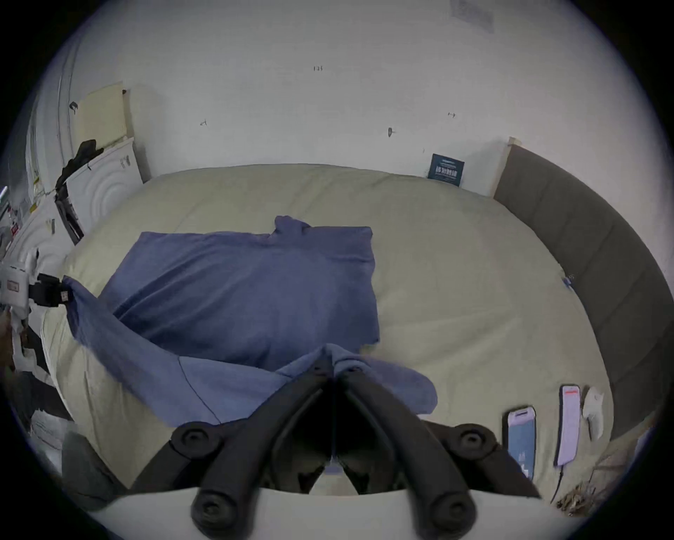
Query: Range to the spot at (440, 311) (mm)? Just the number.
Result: 285
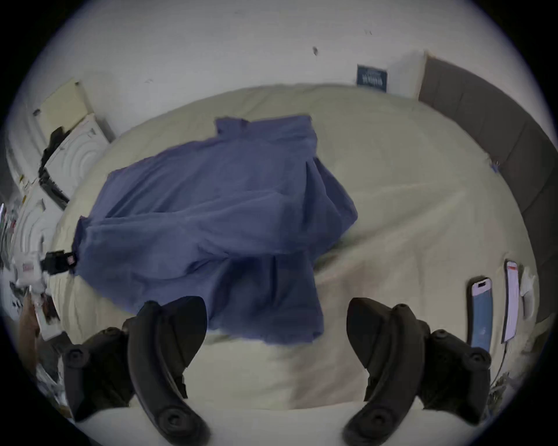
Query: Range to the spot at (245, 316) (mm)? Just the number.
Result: 123
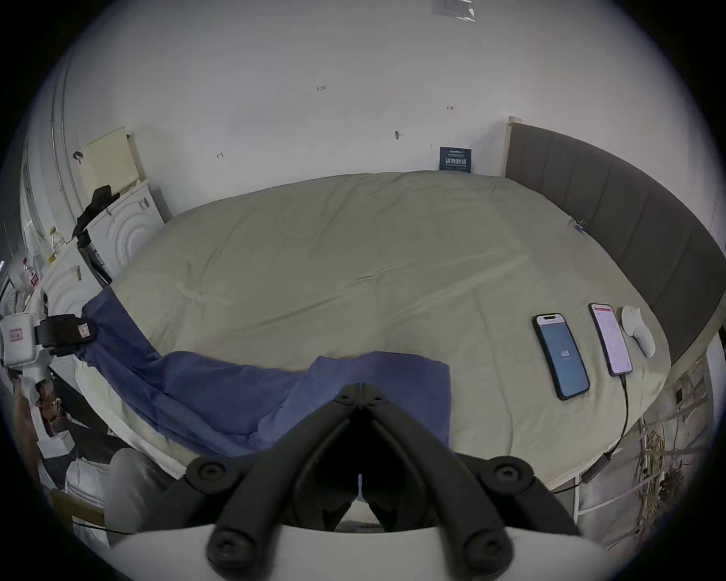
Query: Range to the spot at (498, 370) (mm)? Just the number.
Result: 242
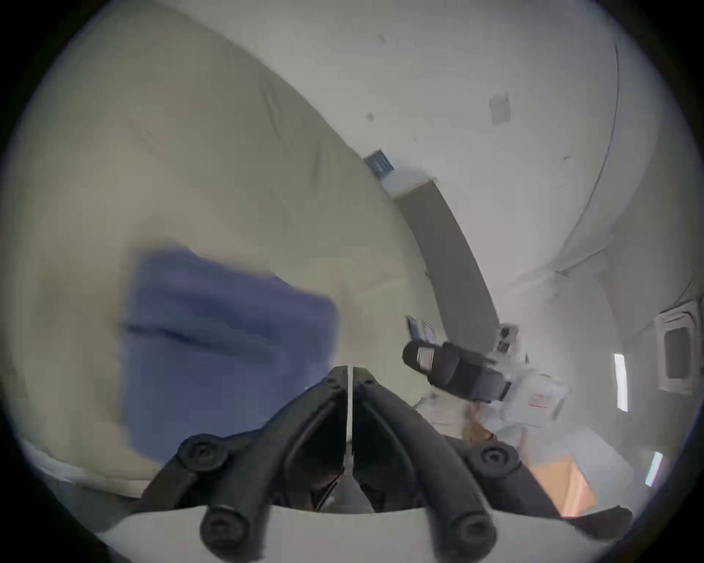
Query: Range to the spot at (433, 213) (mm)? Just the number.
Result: 1165
